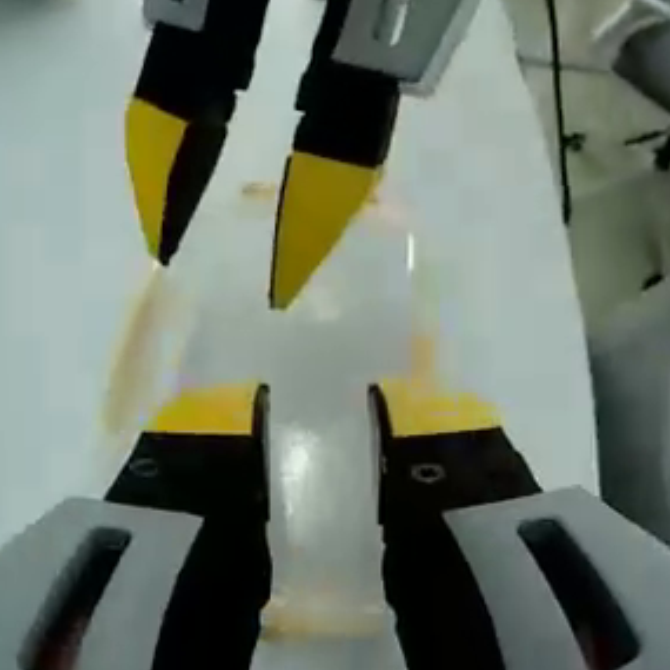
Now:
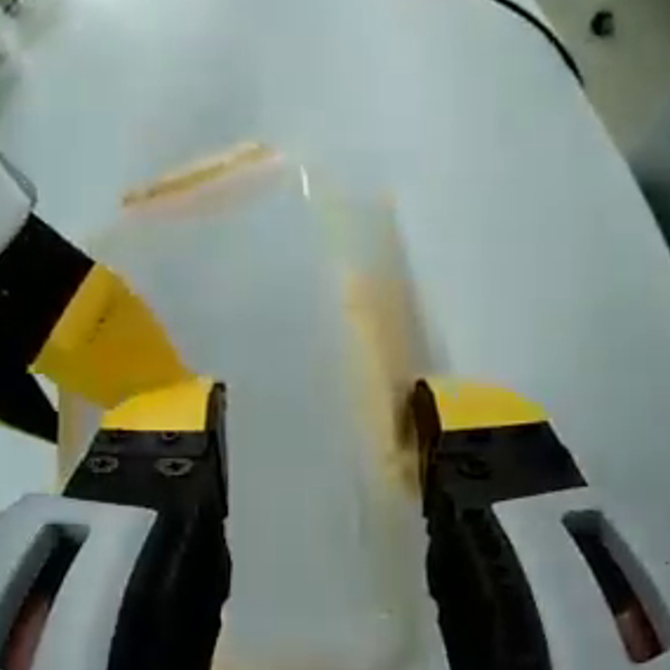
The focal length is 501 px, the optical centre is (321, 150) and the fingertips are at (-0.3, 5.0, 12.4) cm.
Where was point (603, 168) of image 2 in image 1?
[566, 322]
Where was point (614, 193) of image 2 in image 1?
[567, 339]
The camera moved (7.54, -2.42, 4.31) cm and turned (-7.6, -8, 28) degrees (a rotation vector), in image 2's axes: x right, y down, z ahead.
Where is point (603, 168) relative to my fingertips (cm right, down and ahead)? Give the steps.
Match in image 1: (566, 322)
Lens distortion: too large to triangulate
Depth by eye ≈ 18.8 cm
Right of the camera ≈ 11.9 cm
Down from the camera ≈ 0.8 cm
From the fingertips = (right, down, depth) − fingertips = (11.9, 0.8, 18.8) − (-0.3, 5.0, 12.4) = (12.2, -4.2, 6.4) cm
Is that point where the fingertips would close? no
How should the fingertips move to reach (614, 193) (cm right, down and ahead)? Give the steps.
Match in image 1: (567, 339)
Lens distortion: too large to triangulate
Depth by eye ≈ 18.0 cm
Right of the camera ≈ 12.1 cm
Down from the camera ≈ 1.8 cm
From the fingertips = (right, down, depth) − fingertips = (12.1, 1.8, 18.0) − (-0.3, 5.0, 12.4) = (12.4, -3.2, 5.6) cm
Is that point where the fingertips would close? no
